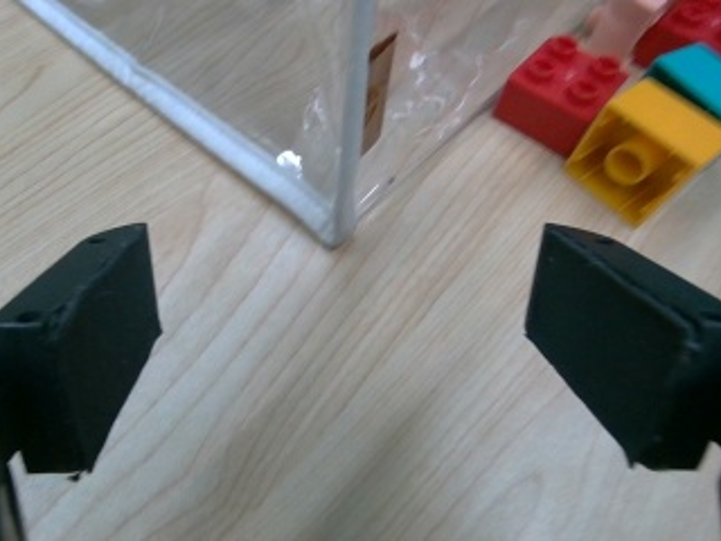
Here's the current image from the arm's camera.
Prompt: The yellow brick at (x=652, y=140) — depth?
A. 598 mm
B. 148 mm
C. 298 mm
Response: B

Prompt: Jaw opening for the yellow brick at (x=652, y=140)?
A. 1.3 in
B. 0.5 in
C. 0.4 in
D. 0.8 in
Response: A

